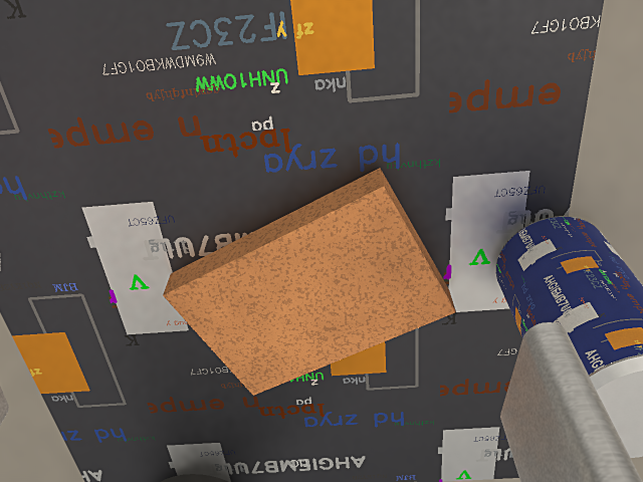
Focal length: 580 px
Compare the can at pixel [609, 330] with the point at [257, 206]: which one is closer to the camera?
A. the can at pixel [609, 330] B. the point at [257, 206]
A
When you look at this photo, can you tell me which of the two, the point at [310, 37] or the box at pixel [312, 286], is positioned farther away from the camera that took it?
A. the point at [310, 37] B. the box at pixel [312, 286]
B
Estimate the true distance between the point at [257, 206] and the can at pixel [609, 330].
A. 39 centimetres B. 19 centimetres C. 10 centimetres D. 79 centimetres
B
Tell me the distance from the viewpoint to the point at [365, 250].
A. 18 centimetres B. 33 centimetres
B
